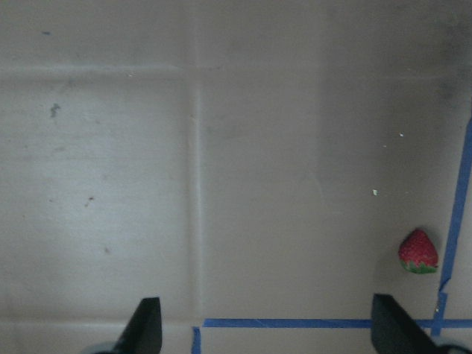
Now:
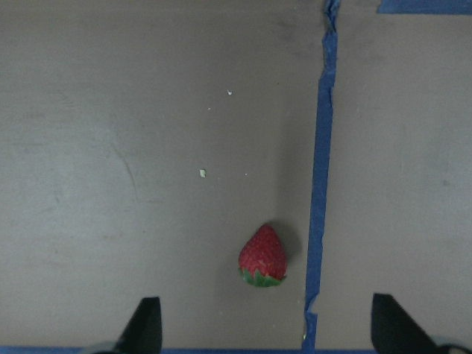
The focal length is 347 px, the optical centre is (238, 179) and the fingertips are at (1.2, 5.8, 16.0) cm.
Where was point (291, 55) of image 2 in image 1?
[448, 108]
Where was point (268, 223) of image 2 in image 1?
[419, 227]
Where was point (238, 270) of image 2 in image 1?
[400, 260]
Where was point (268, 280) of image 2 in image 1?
[430, 269]
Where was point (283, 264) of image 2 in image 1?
[437, 258]
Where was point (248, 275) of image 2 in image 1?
[413, 265]
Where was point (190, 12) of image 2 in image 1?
[379, 79]
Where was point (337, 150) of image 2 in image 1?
out of view
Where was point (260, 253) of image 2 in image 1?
[423, 250]
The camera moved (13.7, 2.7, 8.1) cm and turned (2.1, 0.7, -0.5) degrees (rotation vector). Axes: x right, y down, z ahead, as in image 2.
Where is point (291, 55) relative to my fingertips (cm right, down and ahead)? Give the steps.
Match in image 1: (448, 108)
Lens distortion: small
Corrected for the turn = (448, 108) rotated by (-2.1, -0.7, 0.5) degrees = (441, 123)
Parallax in x = 441 - 291 = 150 px
Pixels from centre = 441 - 238 = 203 px
Depth = (focal length * move right - pixels from centre * move ahead) / parallax = (347 * 13.7 - 203 * 8.1) / 150 = (4753.9 - 1644.3) / 150 = 3109.6 / 150 = 20.7 cm
Right of the camera = (x - centre x) * depth / focal length = (291 - 238) * 20.7 / 347 = 3.2 cm
Down from the camera = (y - centre y) * depth / focal length = (55 - 179) * 20.7 / 347 = -7.4 cm
From the fingertips = (right, down, depth) - fingertips = (3.2, -7.4, 20.7) - (1.2, 5.8, 16.0) = (2.0, -13.2, 4.7) cm
Between the fingers? no
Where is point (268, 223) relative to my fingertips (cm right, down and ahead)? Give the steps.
Match in image 1: (419, 227)
Lens distortion: small
Corrected for the turn = (419, 227) rotated by (-2.1, -0.7, 0.5) degrees = (414, 241)
Parallax in x = 414 - 268 = 146 px
Pixels from centre = 414 - 238 = 176 px
Depth = (focal length * move right - pixels from centre * move ahead) / parallax = (347 * 13.7 - 176 * 8.1) / 146 = (4753.9 - 1425.6) / 146 = 3328.3 / 146 = 22.8 cm
Right of the camera = (x - centre x) * depth / focal length = (268 - 238) * 22.8 / 347 = 2.0 cm
Down from the camera = (y - centre y) * depth / focal length = (223 - 179) * 22.8 / 347 = 2.9 cm
From the fingertips = (right, down, depth) - fingertips = (2.0, 2.9, 22.8) - (1.2, 5.8, 16.0) = (0.8, -2.9, 6.8) cm
Between the fingers? no
